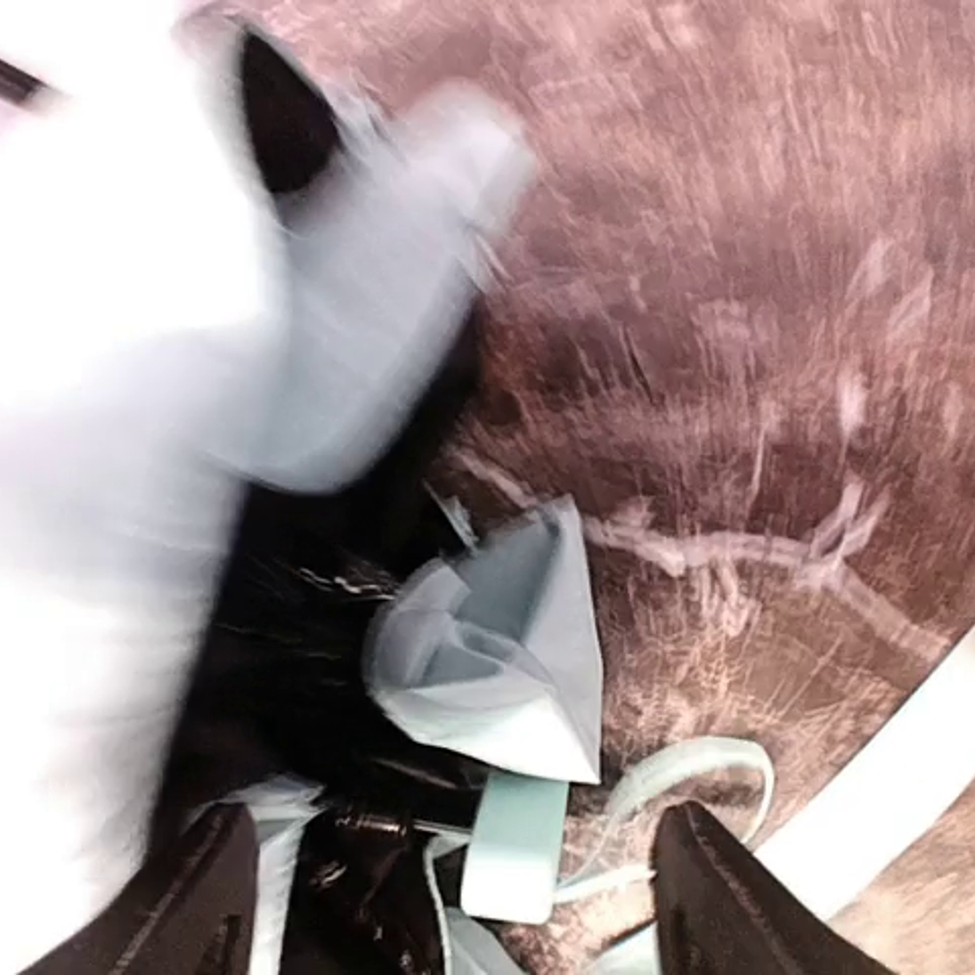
Give the lateral move that would center the gripper on the mint handle at (x=516, y=841). Right: 1.6 cm
fingertips to the mint handle at (x=516, y=841), forward component along the gripper's pointing direction only? 4.9 cm
up or down in the picture so the gripper points at the mint handle at (x=516, y=841) Down
